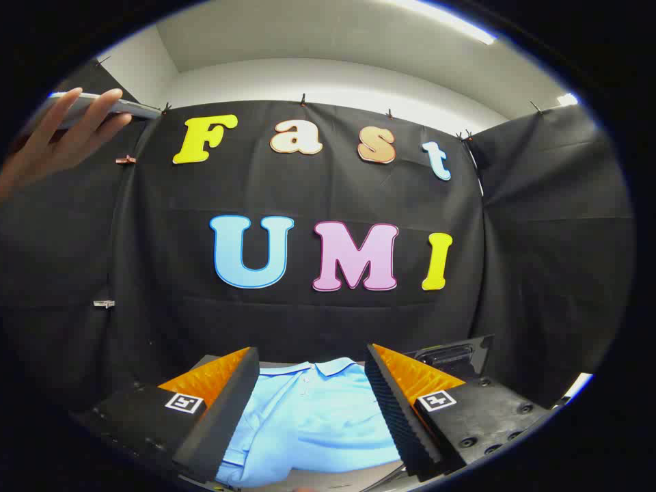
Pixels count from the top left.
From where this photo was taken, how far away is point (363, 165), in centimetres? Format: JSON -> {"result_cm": 94.4}
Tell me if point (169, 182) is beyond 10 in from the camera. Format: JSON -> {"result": true}
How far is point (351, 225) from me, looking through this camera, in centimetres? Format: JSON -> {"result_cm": 90.8}
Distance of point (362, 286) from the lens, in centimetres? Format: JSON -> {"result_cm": 89.6}
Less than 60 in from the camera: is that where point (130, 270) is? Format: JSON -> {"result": true}
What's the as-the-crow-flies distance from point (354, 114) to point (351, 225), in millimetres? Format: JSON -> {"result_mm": 689}
